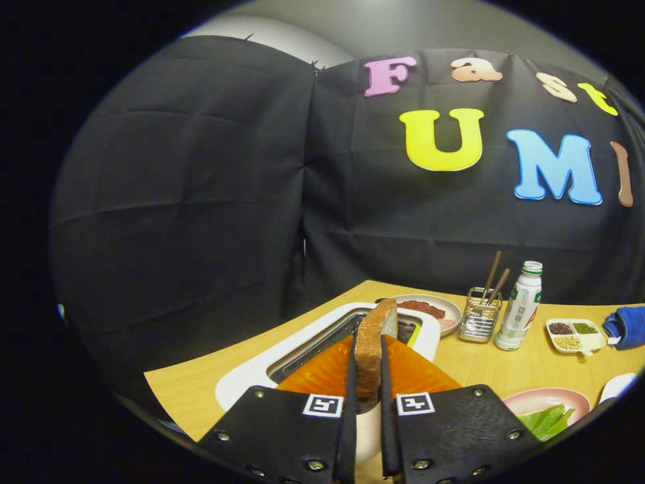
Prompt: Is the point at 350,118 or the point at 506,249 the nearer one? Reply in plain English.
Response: Of the point at 350,118 and the point at 506,249, the one in front from the camera's view is the point at 506,249.

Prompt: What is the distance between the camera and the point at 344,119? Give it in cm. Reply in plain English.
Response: The point at 344,119 lies at roughly 86.7 cm from the camera.

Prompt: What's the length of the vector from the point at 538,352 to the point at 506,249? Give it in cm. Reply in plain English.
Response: The distance separating the point at 538,352 and the point at 506,249 is roughly 42.3 cm.

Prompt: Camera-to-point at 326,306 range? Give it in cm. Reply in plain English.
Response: The image puts the point at 326,306 at a depth of 58.4 cm.

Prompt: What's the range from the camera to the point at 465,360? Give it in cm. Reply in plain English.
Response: By my estimate, the point at 465,360 is 27.8 cm from the camera.

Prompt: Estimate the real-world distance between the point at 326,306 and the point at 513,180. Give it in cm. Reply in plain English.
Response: The point at 326,306 and the point at 513,180 sit about 74.8 cm from each other.

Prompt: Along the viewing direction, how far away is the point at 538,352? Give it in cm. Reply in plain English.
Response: From where the picture was taken, the point at 538,352 is about 21.1 cm away.

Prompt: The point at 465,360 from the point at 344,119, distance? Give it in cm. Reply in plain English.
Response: Between the point at 465,360 and the point at 344,119, the distance is 108.4 cm.

